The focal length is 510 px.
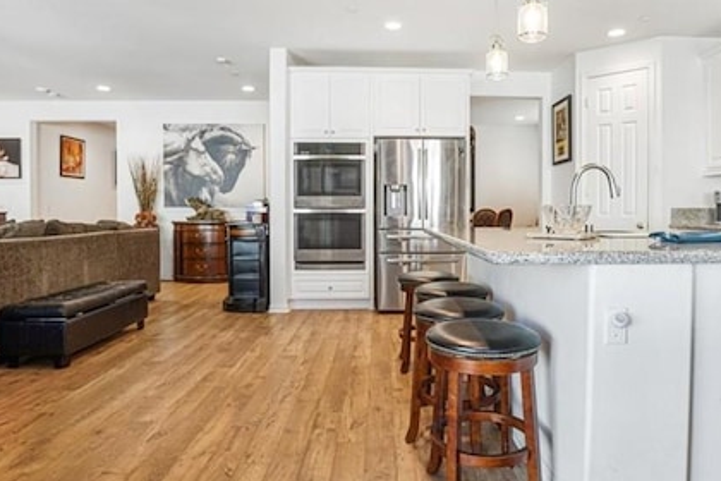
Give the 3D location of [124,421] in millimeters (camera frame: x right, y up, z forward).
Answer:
(-1117, -858, 2623)

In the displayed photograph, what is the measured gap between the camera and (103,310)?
3876 mm

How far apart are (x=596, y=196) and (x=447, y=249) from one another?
1518 mm

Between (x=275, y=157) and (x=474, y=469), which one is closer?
(x=474, y=469)

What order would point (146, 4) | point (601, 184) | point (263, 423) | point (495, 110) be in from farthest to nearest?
point (495, 110)
point (601, 184)
point (146, 4)
point (263, 423)

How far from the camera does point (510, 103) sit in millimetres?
7476

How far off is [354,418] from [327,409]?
0.59ft

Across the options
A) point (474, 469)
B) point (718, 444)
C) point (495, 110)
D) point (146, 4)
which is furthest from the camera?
point (495, 110)

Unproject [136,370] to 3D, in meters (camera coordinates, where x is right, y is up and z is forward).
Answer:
(-1.38, -0.80, 3.39)

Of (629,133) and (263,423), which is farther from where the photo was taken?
(629,133)

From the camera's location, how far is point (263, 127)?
7.30 meters

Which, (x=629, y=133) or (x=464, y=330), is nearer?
(x=464, y=330)

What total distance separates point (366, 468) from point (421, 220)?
10.0 ft

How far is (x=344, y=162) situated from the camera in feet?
16.2

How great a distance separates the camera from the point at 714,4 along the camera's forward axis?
3.41 meters

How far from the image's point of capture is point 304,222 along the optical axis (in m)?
5.01

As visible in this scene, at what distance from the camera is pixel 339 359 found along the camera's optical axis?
3512mm

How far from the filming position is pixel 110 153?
902 centimetres

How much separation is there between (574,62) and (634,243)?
3610 mm

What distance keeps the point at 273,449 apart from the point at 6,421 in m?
1.37

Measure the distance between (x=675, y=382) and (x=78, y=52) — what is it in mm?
5611

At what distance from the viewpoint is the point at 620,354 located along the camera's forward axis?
5.00ft

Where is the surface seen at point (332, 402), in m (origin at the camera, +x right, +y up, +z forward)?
(-0.14, -0.85, 2.78)
